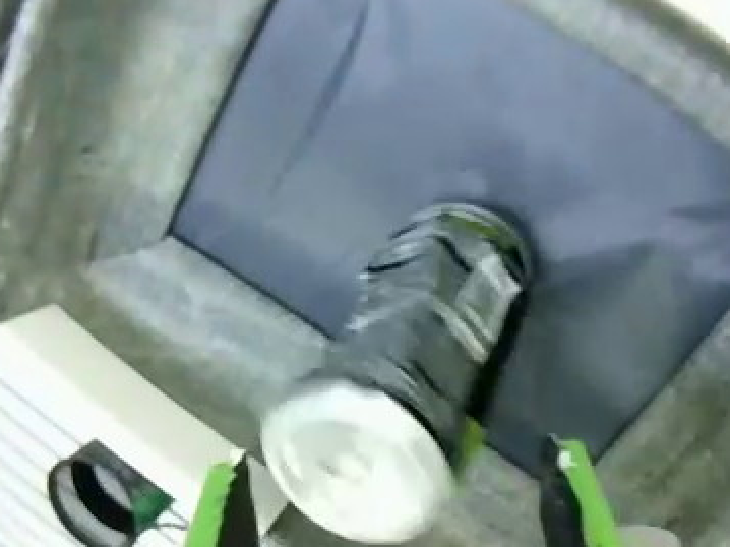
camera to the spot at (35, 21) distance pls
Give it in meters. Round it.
0.21m
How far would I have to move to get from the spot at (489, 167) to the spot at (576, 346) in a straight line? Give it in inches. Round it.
3in
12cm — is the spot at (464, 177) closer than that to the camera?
no
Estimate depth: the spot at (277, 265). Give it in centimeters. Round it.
32cm
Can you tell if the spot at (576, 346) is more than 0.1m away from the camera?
yes
